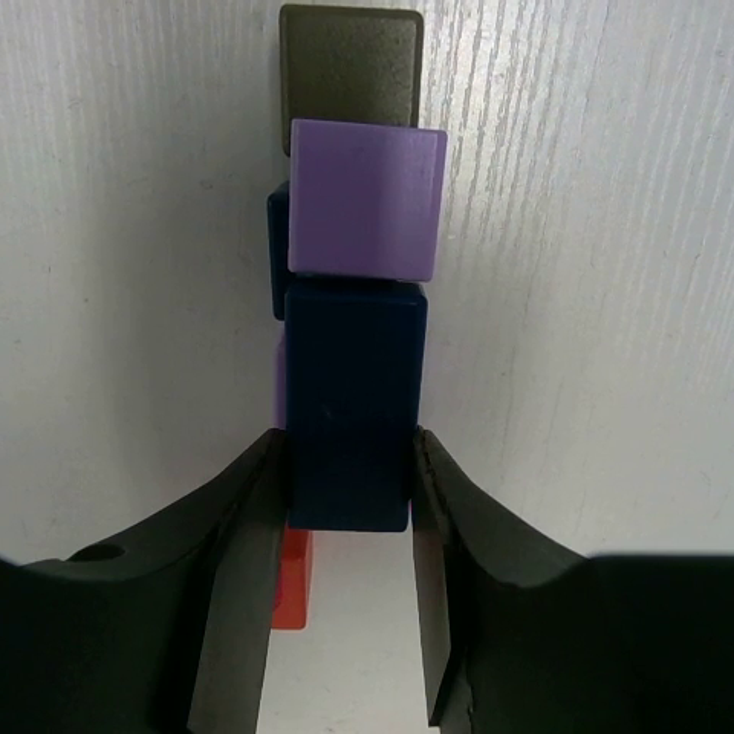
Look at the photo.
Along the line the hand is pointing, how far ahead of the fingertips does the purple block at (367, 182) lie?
Ignoring sideways offset, the purple block at (367, 182) is ahead of the fingertips along the tool axis by 2.2 centimetres.

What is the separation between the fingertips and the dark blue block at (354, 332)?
Measured from the fingertips, the dark blue block at (354, 332) is 3.4 centimetres away.

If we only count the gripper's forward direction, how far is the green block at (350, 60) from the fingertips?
In the gripper's forward direction, the gap from the tips to the green block at (350, 60) measures 4.5 centimetres.

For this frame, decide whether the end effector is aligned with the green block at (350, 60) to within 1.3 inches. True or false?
false

